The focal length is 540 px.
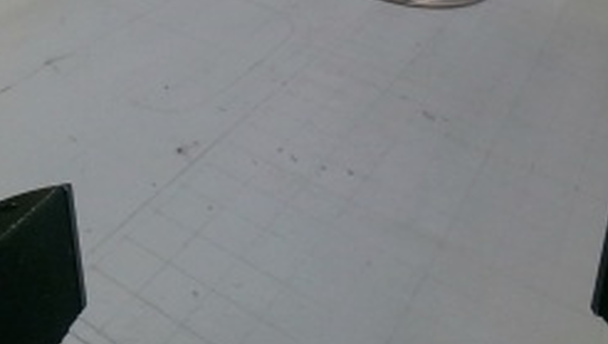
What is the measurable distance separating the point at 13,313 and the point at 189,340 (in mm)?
141

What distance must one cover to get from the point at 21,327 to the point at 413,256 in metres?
0.195

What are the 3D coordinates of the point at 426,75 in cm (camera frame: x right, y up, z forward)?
(8.1, 6.4, 35.9)

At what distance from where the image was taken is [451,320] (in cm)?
22.1

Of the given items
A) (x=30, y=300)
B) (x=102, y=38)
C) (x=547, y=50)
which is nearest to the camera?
(x=30, y=300)

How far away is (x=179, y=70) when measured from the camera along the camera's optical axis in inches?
13.30

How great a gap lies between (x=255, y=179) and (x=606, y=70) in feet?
0.904

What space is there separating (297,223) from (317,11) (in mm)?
218

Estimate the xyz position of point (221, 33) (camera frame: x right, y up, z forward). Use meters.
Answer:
(-0.058, 0.097, 0.375)

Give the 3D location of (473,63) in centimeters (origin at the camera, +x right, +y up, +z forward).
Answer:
(11.7, 7.6, 37.8)

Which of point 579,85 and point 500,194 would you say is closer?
point 500,194

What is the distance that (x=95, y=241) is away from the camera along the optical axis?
0.233m

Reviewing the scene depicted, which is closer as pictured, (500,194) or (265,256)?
(265,256)

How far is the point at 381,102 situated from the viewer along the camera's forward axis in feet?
1.090

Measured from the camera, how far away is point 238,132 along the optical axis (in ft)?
0.978

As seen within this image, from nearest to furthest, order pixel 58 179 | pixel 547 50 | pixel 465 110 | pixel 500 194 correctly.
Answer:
1. pixel 58 179
2. pixel 500 194
3. pixel 465 110
4. pixel 547 50

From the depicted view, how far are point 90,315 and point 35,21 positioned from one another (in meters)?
0.250

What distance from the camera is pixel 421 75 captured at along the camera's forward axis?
1.177ft

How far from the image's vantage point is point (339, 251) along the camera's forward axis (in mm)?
242

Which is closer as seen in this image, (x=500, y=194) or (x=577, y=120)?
(x=500, y=194)

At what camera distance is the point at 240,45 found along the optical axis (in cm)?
36.6

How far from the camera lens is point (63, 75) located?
0.322m

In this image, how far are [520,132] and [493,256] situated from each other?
0.343ft
